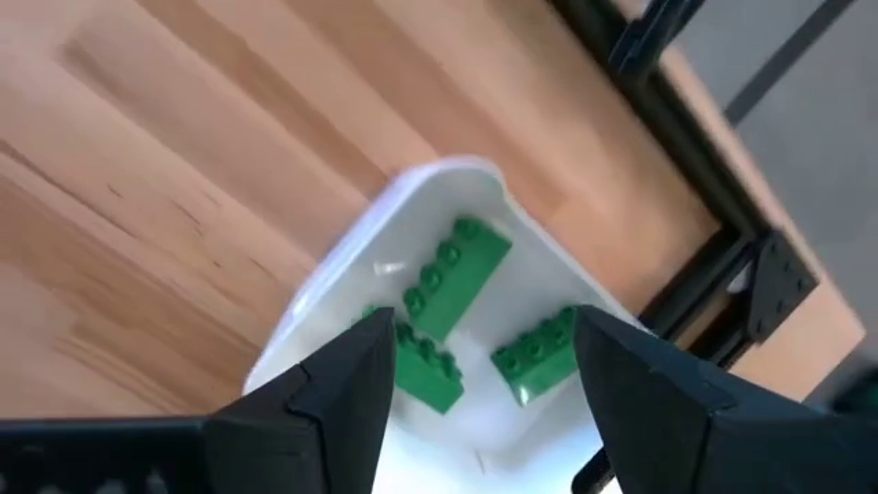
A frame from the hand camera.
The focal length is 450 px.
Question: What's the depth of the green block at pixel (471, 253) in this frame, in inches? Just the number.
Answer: 8.9

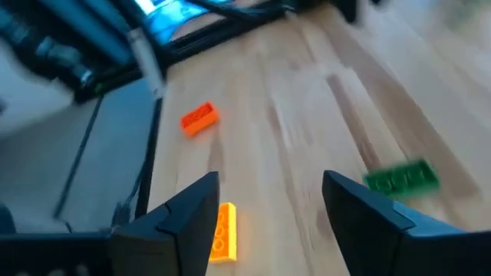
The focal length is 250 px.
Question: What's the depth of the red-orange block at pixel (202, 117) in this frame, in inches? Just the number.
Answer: 16.5

